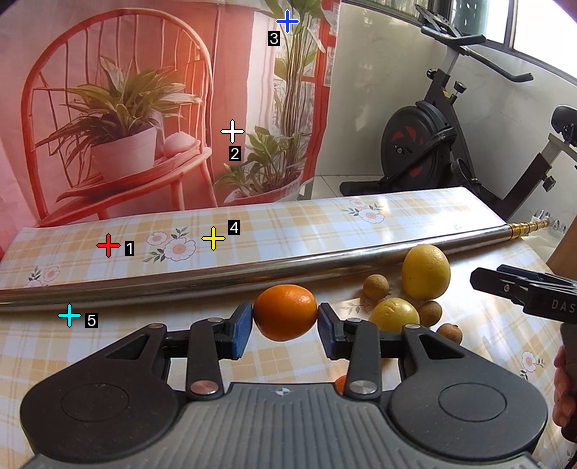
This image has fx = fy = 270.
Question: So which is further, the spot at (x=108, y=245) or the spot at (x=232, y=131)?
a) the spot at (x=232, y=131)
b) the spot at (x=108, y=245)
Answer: a

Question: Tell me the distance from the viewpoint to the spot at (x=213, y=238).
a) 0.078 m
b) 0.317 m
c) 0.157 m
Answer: b

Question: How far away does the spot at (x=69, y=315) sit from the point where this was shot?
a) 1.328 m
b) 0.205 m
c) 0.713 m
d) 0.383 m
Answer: b

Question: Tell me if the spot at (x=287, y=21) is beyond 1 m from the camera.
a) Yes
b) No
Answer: b

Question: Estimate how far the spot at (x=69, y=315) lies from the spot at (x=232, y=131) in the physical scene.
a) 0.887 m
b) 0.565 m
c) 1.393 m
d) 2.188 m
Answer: b

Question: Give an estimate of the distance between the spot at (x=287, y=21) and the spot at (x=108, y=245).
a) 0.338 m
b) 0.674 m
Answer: b

